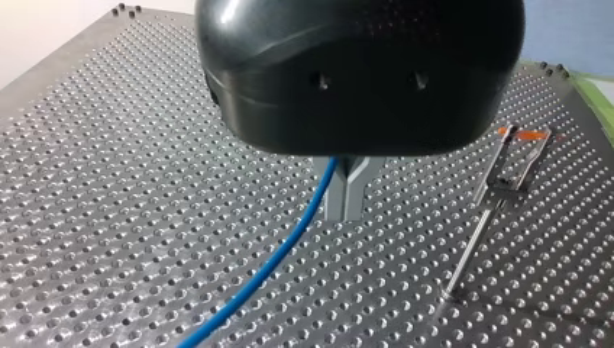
The spot at (284, 231) and the spot at (160, 125) differ in depth, and the closer of them is the spot at (284, 231).
The spot at (41, 282) appears at a camera distance of 0.346 m.
Between the spot at (23, 218) and the spot at (99, 151), the one that lies farther from the camera is the spot at (99, 151).
The spot at (84, 203) sits 0.415 m from the camera.
The camera is separated from the spot at (532, 296) by 0.385 m.
